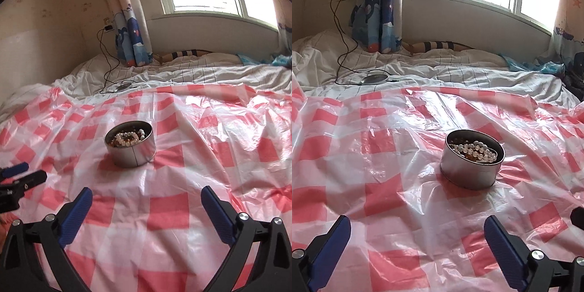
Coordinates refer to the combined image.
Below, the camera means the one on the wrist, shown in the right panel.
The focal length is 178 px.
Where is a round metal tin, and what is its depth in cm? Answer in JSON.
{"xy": [471, 171], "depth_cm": 23.2}
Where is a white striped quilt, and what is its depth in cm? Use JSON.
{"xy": [446, 70], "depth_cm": 67.1}
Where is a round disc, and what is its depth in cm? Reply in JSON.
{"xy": [374, 78], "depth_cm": 57.1}
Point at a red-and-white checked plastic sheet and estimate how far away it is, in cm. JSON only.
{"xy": [302, 183], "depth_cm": 22.5}
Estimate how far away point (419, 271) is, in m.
0.164
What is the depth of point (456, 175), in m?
0.249
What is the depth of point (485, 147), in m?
0.275
